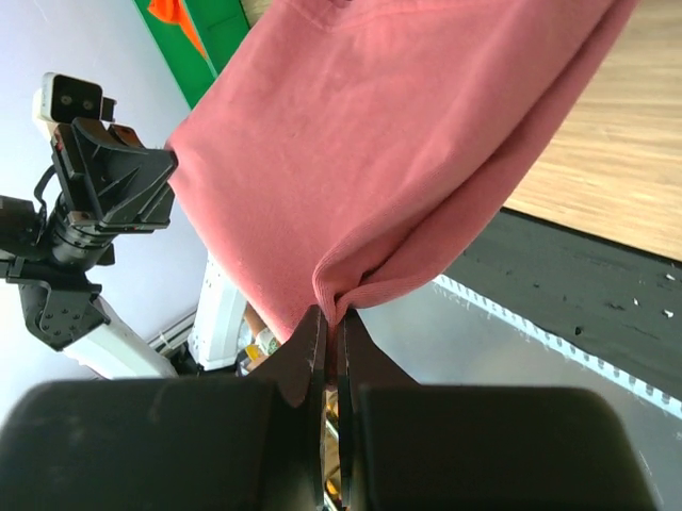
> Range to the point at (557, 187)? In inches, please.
10.0 in.
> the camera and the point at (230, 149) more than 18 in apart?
no
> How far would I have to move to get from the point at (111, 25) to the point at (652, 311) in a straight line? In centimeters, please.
approx 74.9 cm
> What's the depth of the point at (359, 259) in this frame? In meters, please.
Estimated at 0.138 m.
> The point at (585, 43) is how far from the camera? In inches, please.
Roughly 6.2 in from the viewpoint.
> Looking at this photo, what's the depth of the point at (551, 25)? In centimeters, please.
Maybe 15.3 cm.
